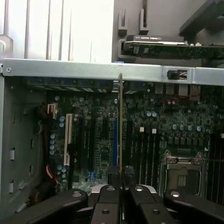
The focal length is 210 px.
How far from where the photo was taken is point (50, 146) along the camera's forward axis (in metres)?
0.349

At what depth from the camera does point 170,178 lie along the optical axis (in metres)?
0.357

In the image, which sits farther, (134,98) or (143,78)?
(134,98)

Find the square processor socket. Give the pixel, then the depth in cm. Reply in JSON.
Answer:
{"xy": [181, 177], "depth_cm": 35.7}

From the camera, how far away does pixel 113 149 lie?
35.7 centimetres

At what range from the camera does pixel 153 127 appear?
345mm

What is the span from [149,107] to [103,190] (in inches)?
10.25

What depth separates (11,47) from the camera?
0.783ft

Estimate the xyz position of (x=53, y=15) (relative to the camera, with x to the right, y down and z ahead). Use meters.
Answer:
(-0.105, -0.173, 0.366)

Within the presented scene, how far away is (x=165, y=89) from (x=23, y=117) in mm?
219

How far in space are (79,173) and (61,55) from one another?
0.686 feet

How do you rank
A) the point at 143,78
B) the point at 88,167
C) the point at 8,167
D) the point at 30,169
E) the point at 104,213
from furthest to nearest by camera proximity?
the point at 88,167, the point at 30,169, the point at 8,167, the point at 143,78, the point at 104,213

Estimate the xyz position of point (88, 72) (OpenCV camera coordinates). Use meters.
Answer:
(-0.023, -0.039, 0.202)

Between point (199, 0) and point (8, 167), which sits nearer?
point (8, 167)

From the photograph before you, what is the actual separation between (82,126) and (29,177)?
0.112 meters

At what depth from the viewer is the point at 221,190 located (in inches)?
14.15

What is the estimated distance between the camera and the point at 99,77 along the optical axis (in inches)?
8.01

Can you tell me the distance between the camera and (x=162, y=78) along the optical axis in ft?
0.671
